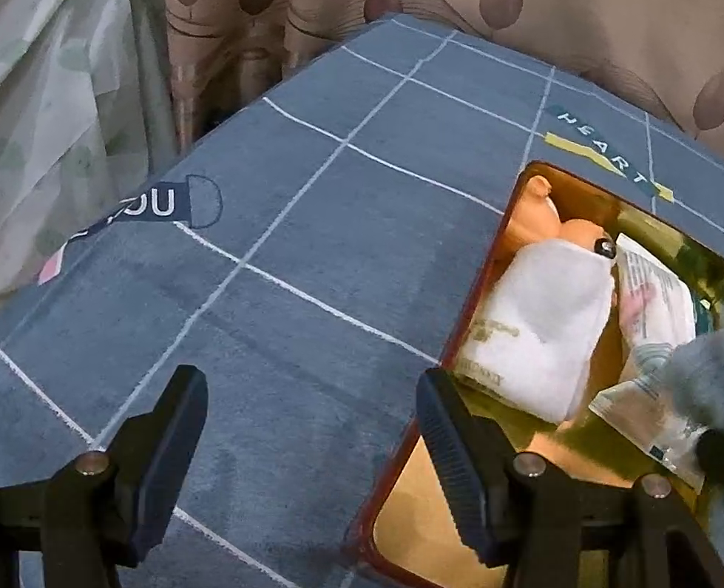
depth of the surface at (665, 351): 18.5 cm
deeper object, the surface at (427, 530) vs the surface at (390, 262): the surface at (390, 262)
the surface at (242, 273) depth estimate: 23.8 cm
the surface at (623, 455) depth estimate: 19.4 cm
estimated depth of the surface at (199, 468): 17.7 cm
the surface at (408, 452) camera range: 15.1 cm
